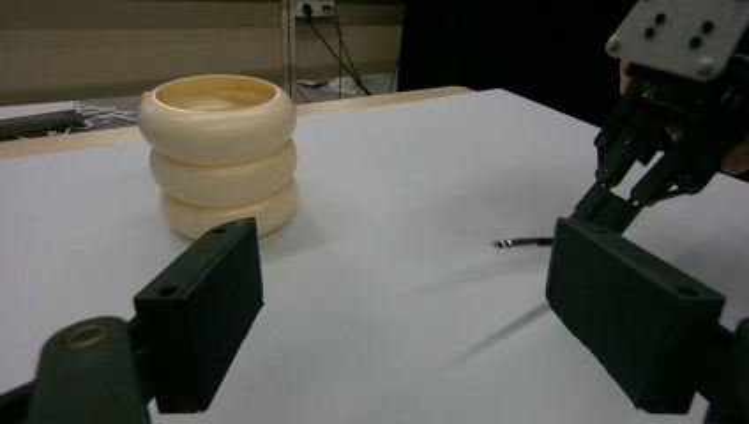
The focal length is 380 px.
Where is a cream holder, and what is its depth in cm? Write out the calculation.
Location: (216, 119)
Edges: (151, 157), (296, 153)
Span in the image = √((296 - 151)² + (157 - 153)²) = 145 px
Real span ≈ 9.4 cm
Distance = focal length × real span / span in the image = 380 × 9.4 / 145 = 24.6 cm
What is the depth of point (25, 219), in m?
0.277
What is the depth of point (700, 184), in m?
0.211
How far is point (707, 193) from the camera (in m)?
0.419
